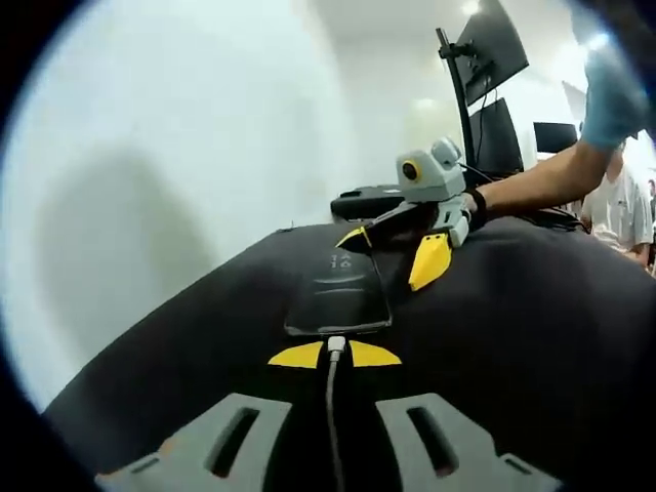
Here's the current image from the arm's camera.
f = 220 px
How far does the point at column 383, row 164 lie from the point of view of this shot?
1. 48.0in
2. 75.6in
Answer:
2
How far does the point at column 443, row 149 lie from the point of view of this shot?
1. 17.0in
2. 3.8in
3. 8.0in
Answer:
3
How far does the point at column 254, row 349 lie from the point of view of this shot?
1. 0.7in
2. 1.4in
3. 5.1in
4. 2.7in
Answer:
3
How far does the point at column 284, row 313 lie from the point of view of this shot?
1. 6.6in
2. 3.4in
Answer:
1
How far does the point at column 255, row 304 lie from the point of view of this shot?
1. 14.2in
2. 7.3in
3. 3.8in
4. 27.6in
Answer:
2
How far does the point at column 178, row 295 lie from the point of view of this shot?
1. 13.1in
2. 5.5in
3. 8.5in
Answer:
3
